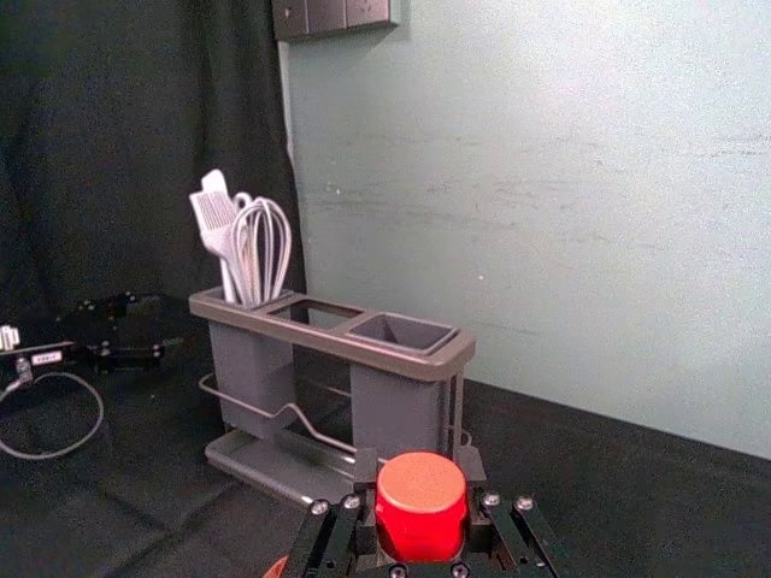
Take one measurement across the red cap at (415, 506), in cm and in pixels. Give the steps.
Actual size ≈ 2.5 cm
Edge pixels: (376, 508), (465, 505)
Size in the image = √((465 - 376)² + (508 - 505)²) = 89 px
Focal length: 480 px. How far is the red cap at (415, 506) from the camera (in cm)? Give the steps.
Depth = focal length · actual size / size in the image = 480 · 2.5 / 89 = 13.5 cm
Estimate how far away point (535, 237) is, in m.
0.79
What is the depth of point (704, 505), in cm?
38.3
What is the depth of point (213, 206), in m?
0.37
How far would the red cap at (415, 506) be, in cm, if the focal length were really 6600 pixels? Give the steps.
Depth = focal length · actual size / size in the image = 6600 · 2.5 / 89 = 185.4 cm
